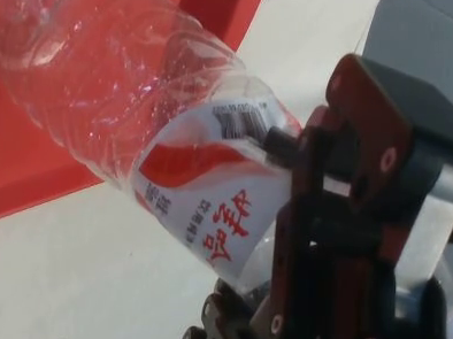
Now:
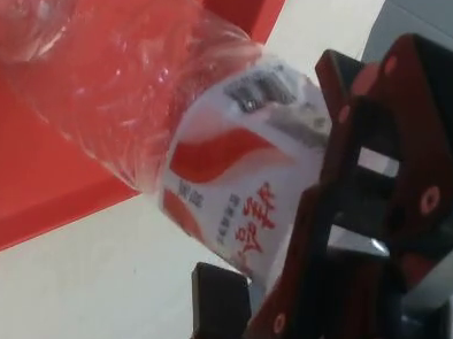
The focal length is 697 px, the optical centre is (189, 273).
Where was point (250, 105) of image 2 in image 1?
moved
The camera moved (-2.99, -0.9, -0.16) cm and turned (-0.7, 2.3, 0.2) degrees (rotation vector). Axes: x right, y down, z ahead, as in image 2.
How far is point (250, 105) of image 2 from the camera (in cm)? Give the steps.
In image 1: it moved, so can't triangulate
Depth by eye ≈ 21.6 cm
